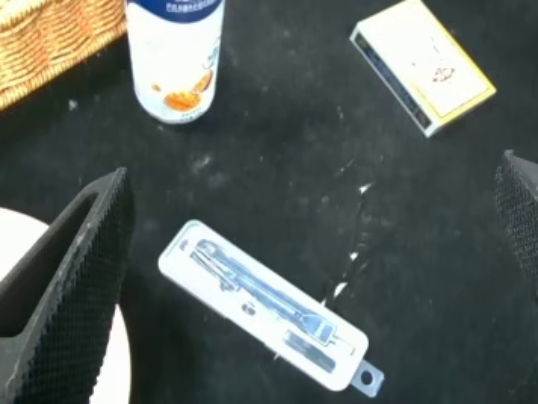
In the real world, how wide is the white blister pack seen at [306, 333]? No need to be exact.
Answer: 4 centimetres
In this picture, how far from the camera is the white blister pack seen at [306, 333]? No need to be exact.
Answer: 27 centimetres
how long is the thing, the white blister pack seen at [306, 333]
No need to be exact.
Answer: 15 centimetres
